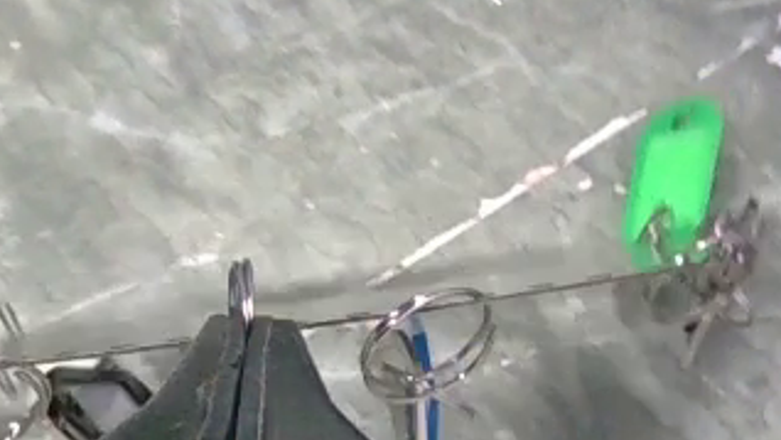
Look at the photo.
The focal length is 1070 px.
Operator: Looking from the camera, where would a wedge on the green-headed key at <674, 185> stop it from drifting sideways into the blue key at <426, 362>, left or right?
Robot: left
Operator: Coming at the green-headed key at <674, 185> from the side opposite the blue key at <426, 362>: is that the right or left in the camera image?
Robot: right
